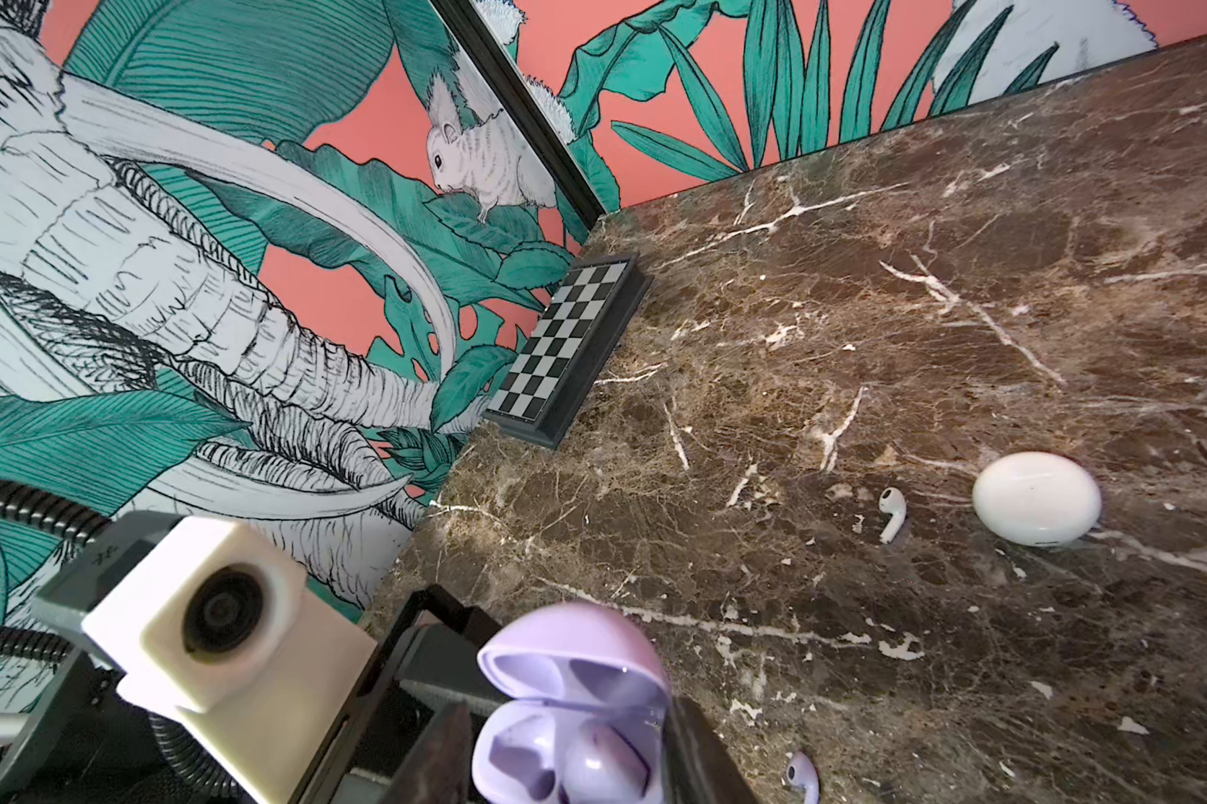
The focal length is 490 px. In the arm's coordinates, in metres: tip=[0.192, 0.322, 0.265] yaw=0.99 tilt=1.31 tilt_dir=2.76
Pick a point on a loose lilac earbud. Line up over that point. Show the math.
Loose lilac earbud: at (806, 781)
Going straight down, the gripper lands at: (589, 740)
Gap right in the image ≈ -0.016 m, ignoring height (the point only appears right of the landing spot because of the viewpoint)
Gap up in the image ≈ 0.034 m, ignoring height (the point only appears below the landing spot because of the viewpoint)
Image right, in the arm's axes = (cos(yaw), sin(yaw)) = (cos(0.99), sin(0.99)) = (0.549, 0.836)
Image up, in the arm's axes = (-sin(yaw), cos(yaw)) = (-0.836, 0.549)
Move = gap right · image right + gap up · image up = -0.016 · (0.549, 0.836) + 0.034 · (-0.836, 0.549) = (-0.037, 0.005) m
Target = tip + move = (0.192, 0.322) + (-0.037, 0.005) = (0.155, 0.327) m
Distance to move = √((-0.037)² + 0.005²) = 0.037 m
Lined up to begin with (within 0.02 m)? 0.037 ≥ 0.02, so no
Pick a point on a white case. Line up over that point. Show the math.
White case: at (1036, 506)
Going straight down, the gripper lands at: (589, 740)
Gap right in the image ≈ 0.142 m
Gap up in the image ≈ 0.126 m
Image right, in the arm's axes = (cos(yaw), sin(yaw)) = (cos(0.99), sin(0.99)) = (0.549, 0.836)
Image up, in the arm's axes = (-sin(yaw), cos(yaw)) = (-0.836, 0.549)
Move = gap right · image right + gap up · image up = 0.142 · (0.549, 0.836) + 0.126 · (-0.836, 0.549) = (-0.027, 0.188) m
Target = tip + move = (0.192, 0.322) + (-0.027, 0.188) = (0.165, 0.510) m
Distance to move = √((-0.027)² + 0.188²) = 0.190 m
Lined up to begin with (within 0.02 m)? 0.190 ≥ 0.02, so no
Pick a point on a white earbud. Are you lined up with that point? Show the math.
White earbud: at (896, 512)
Going straight down, the gripper lands at: (589, 740)
Gap right in the image ≈ 0.086 m
Gap up in the image ≈ 0.155 m
Image right, in the arm's axes = (cos(yaw), sin(yaw)) = (cos(0.99), sin(0.99)) = (0.549, 0.836)
Image up, in the arm's axes = (-sin(yaw), cos(yaw)) = (-0.836, 0.549)
Move = gap right · image right + gap up · image up = 0.086 · (0.549, 0.836) + 0.155 · (-0.836, 0.549) = (-0.082, 0.157) m
Target = tip + move = (0.192, 0.322) + (-0.082, 0.157) = (0.110, 0.479) m
Distance to move = √((-0.082)² + 0.157²) = 0.177 m
Lined up (within 0.02 m)? 0.177 ≥ 0.02, so no
